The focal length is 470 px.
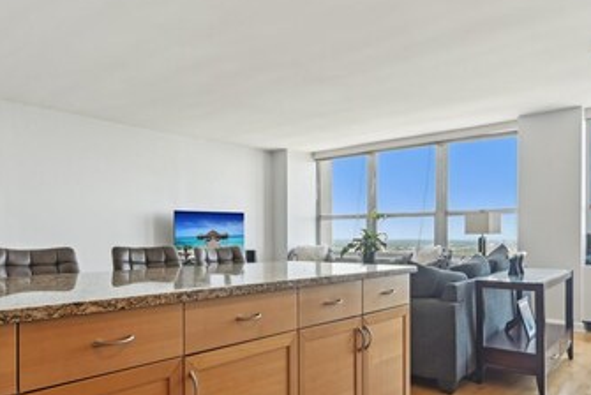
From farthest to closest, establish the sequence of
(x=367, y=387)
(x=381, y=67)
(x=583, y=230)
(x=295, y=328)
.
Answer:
(x=583, y=230), (x=381, y=67), (x=367, y=387), (x=295, y=328)

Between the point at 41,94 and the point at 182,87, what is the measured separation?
1.49 metres

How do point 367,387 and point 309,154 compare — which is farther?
point 309,154

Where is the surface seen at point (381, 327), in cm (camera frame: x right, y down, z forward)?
(39, 60, 216)

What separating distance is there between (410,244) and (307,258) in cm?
157

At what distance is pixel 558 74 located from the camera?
174 inches

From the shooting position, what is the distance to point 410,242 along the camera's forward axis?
7413 mm

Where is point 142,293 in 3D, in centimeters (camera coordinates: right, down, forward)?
(-42, 26, 123)

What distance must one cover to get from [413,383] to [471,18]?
8.07 ft

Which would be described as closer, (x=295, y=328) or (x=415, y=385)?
(x=295, y=328)

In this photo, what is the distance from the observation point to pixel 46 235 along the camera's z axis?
5022mm

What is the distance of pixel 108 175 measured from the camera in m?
5.72

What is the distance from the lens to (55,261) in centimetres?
243

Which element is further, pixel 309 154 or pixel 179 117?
pixel 309 154

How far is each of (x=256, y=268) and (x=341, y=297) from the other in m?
0.52

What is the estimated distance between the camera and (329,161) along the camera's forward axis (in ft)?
28.1

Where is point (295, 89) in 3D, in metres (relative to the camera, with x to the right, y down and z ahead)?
(-0.02, -1.02, 4.65)

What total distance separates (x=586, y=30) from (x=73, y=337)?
3.69m

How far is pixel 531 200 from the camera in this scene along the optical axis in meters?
5.78

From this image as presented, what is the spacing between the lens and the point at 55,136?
5.21 m

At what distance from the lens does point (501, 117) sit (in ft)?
19.8

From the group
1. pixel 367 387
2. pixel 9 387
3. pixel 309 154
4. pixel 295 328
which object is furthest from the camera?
pixel 309 154

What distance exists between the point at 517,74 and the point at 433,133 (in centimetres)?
263
